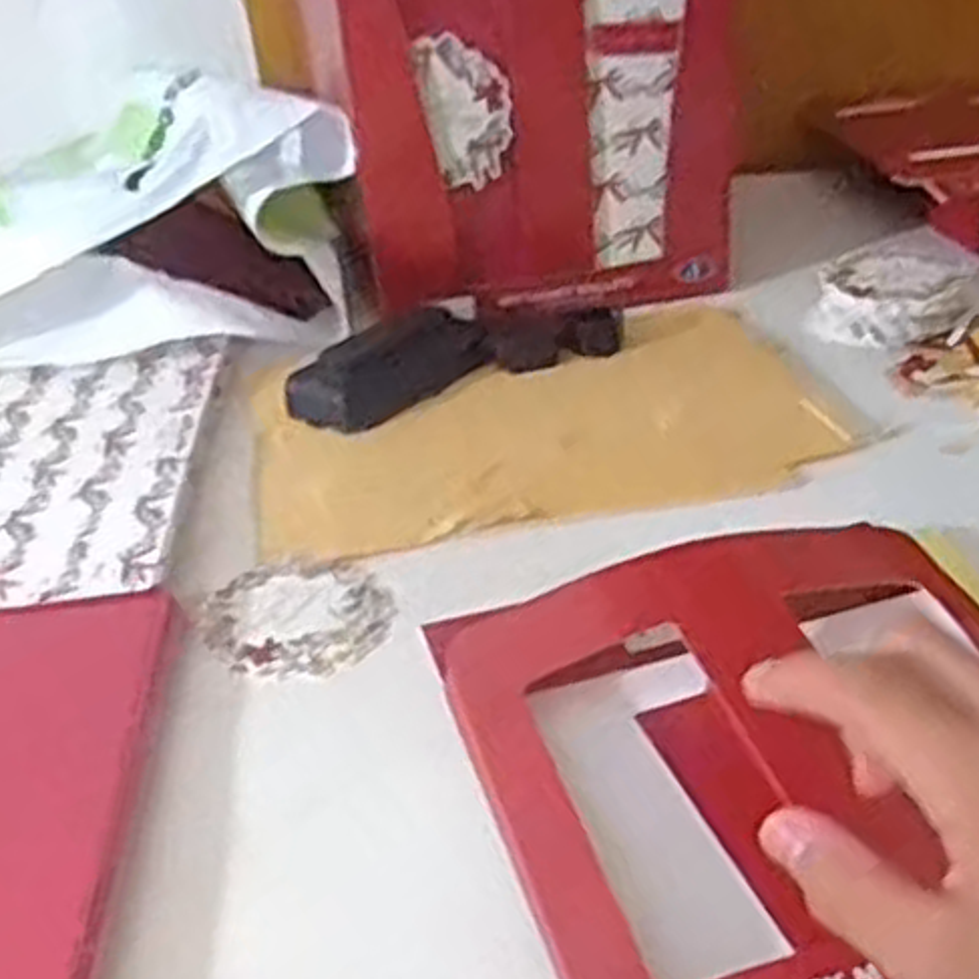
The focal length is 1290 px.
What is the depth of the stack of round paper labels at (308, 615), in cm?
50.8
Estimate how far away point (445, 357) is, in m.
0.634
